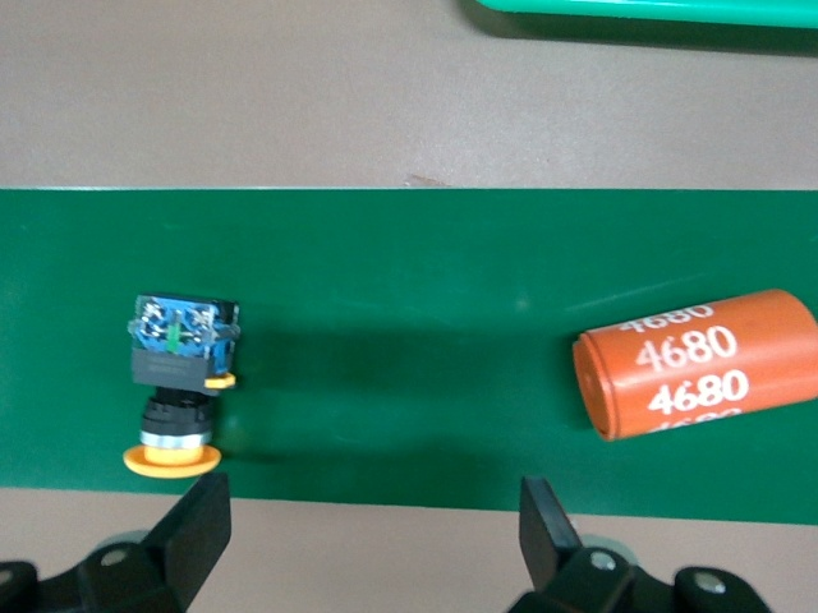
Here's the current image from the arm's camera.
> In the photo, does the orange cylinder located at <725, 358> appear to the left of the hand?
no
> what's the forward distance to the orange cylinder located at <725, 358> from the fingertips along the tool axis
1.2 inches
